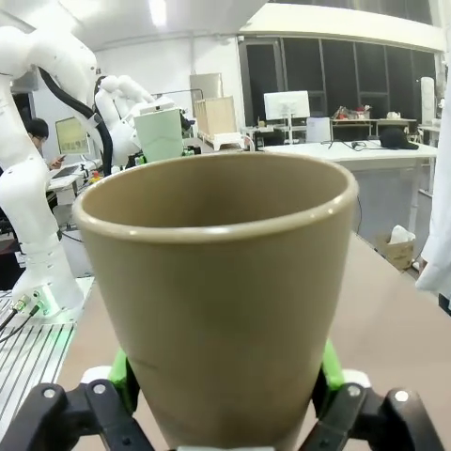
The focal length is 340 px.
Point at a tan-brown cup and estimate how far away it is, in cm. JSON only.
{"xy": [218, 251], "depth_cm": 6.1}
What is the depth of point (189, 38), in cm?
557.3
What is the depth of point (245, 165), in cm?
12.1
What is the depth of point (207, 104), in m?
2.18
